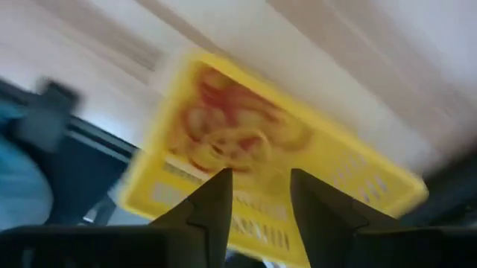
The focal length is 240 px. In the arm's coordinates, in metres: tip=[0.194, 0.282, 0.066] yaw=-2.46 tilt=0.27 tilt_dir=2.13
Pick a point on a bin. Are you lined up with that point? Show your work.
Bin: pixel (223, 141)
Spot straight below the gripper: (259, 100)
Error right in the image ≈ -0.026 m
Error up in the image ≈ -0.035 m
Image right, in the arm's axes = (cos(yaw), sin(yaw)) = (cos(-2.46), sin(-2.46)) = (-0.777, -0.630)
Image up, in the arm's axes = (-sin(yaw), cos(yaw)) = (0.630, -0.777)
Move = error right * image right + error up * image up = -0.026 * (-0.777, -0.630) + (-0.035) * (0.630, -0.777) = (-0.002, 0.044) m
Target = tip + move = (0.194, 0.282) + (-0.002, 0.044) = (0.192, 0.326) m
Distance to move = sqrt((-0.002)^2 + 0.044^2) = 0.044 m
Lined up (within 0.02 m)? 0.044 >= 0.02, so no
